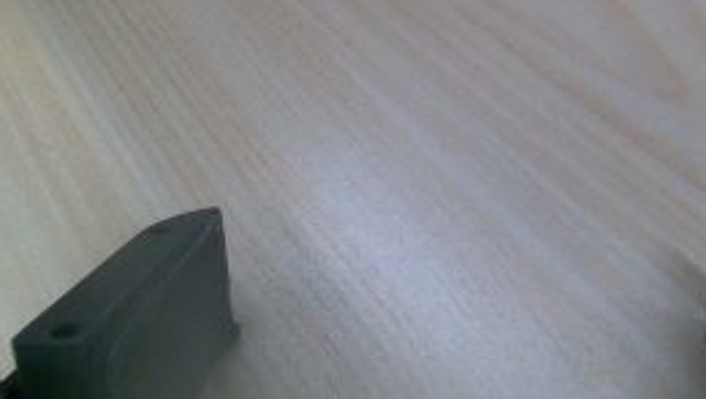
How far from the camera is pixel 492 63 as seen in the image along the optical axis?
15.7cm

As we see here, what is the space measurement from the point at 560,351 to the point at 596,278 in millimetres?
19

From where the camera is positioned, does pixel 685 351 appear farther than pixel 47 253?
No

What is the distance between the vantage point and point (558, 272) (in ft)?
0.408

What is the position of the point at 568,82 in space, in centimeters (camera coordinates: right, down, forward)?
(5.7, -3.1, 15.0)

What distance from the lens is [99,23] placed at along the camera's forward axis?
0.617 ft

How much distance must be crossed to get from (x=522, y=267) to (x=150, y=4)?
0.139m

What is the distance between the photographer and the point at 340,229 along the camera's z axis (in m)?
0.138

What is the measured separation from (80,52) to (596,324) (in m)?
0.160

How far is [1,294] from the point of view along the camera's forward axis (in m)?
0.144

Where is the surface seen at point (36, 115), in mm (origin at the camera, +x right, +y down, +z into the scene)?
(-86, -23, 171)

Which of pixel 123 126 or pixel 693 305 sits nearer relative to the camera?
pixel 693 305

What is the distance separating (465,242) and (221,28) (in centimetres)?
10.0

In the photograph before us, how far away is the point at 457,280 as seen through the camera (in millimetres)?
127

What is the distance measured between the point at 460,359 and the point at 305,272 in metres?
0.039

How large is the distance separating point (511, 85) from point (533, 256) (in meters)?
0.050

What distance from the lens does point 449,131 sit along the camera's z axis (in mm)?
148

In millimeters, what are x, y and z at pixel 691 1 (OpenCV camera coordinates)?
(97, -57, 159)

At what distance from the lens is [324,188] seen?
0.145 metres

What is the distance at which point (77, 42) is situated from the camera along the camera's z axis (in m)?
0.185
